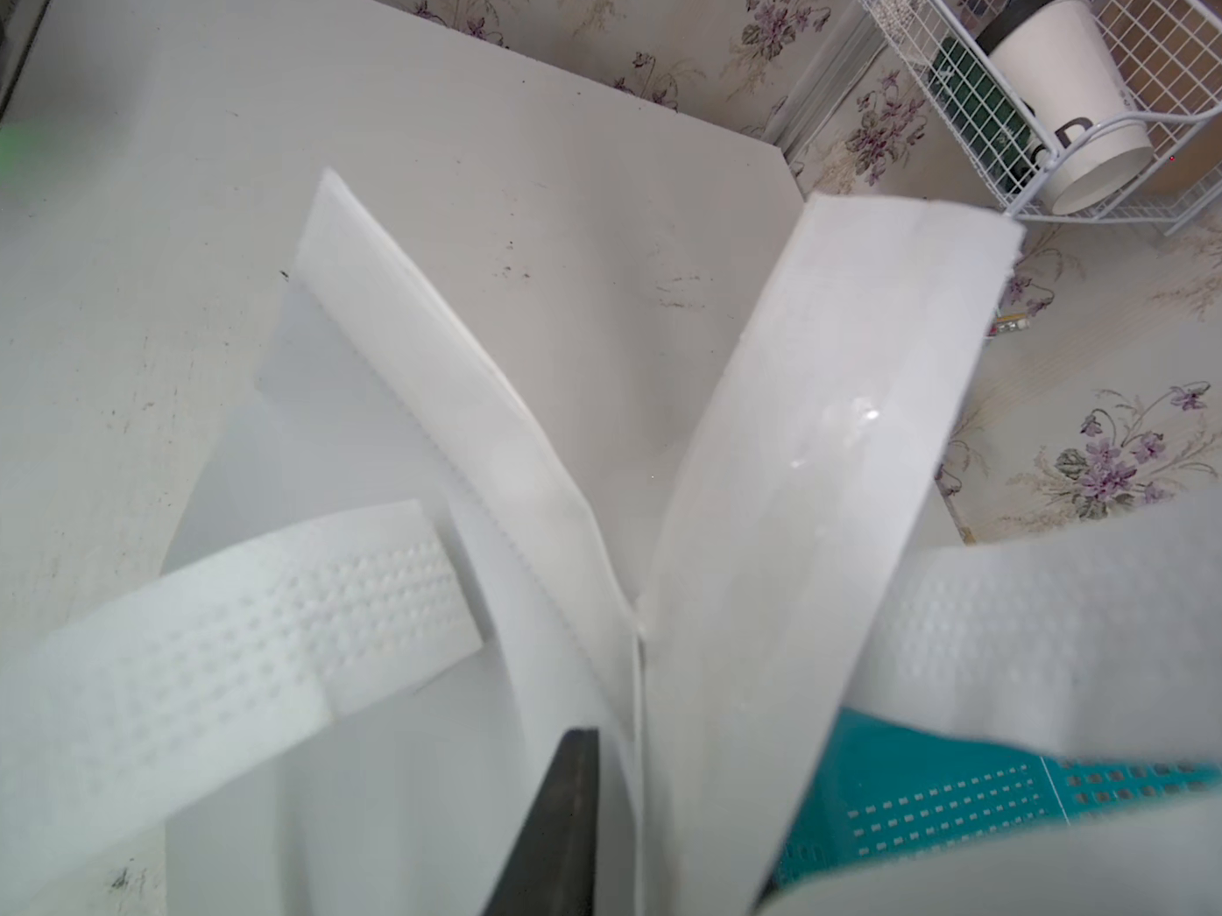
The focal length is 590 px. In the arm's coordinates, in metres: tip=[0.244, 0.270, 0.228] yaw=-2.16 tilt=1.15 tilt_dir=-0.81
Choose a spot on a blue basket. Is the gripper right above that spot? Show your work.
Blue basket: at (907, 792)
Spot straight below the gripper: (400, 835)
Error right in the image ≈ 0.313 m
Error up in the image ≈ 0.032 m
Image right, in the arm's axes = (cos(yaw), sin(yaw)) = (cos(-2.16), sin(-2.16)) = (-0.556, -0.831)
Image up, in the arm's axes = (-sin(yaw), cos(yaw)) = (0.831, -0.556)
Move = error right * image right + error up * image up = 0.313 * (-0.556, -0.831) + 0.032 * (0.831, -0.556) = (-0.147, -0.278) m
Target = tip + move = (0.244, 0.270) + (-0.147, -0.278) = (0.097, -0.008) m
Distance to move = sqrt((-0.147)^2 + (-0.278)^2) = 0.314 m
Lined up (within 0.02 m)? 0.314 >= 0.02, so no
